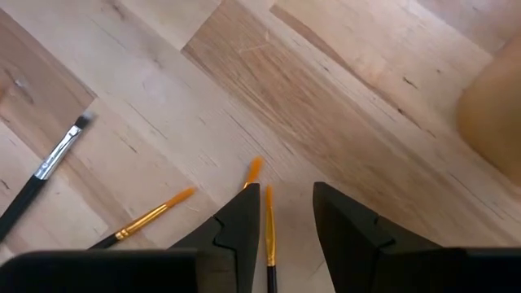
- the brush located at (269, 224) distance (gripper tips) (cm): 2.3
